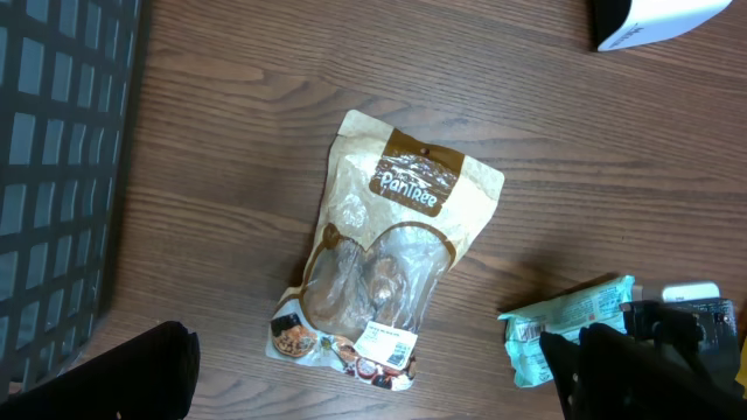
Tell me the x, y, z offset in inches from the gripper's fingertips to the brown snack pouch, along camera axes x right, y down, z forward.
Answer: (1.3, -1.9, 9.4)
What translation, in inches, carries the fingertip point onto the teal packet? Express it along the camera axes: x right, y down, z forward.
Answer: (6.8, 2.5, 10.0)
